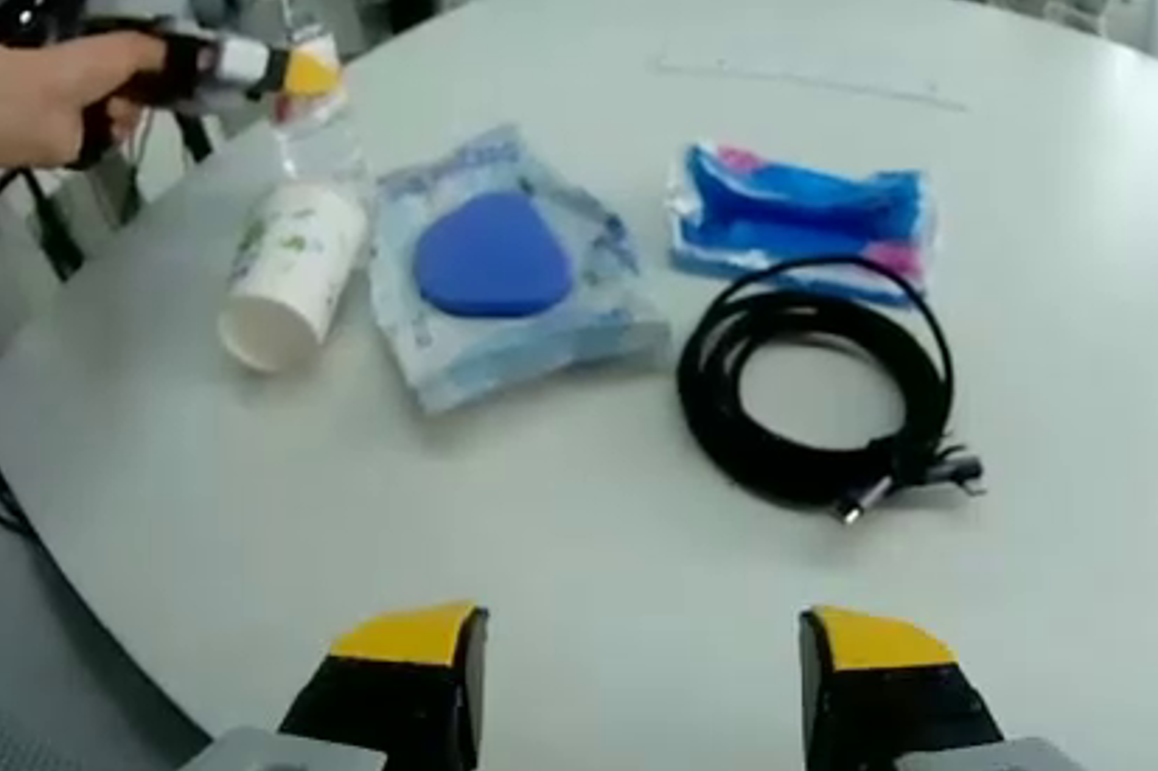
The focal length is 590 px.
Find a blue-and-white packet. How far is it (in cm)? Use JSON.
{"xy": [475, 357], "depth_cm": 22.3}
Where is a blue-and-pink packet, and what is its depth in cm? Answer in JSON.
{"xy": [803, 214], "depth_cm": 29.0}
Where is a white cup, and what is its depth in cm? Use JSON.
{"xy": [293, 276], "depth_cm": 23.4}
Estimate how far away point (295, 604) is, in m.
0.170
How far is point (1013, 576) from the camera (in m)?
0.157
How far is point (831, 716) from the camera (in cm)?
6.7
